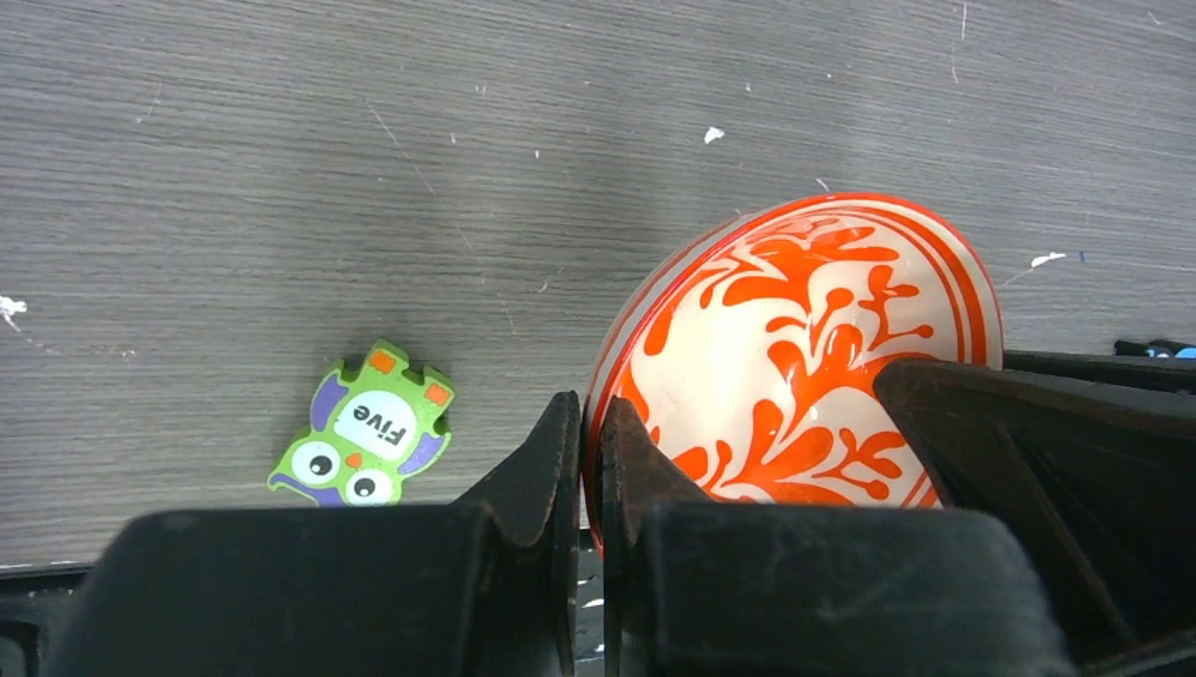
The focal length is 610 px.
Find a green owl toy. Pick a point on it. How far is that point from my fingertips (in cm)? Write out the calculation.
Where the fingertips would meet: at (587, 415), depth ≈ 14.9 cm
Green owl toy: at (375, 437), depth ≈ 23.9 cm
Ahead = object depth - fingertip depth = 23.9 - 14.9 = 9.0 cm
Right of the fingertips ≈ -8.5 cm
Down from the fingertips ≈ 2.0 cm
Straight-line distance = √(ahead² + right² + down²) = √(9.0² + (-8.5)² + 2.0²) = 12.5 cm
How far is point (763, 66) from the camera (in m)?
0.279
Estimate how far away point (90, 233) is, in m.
0.213
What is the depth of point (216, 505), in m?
0.243
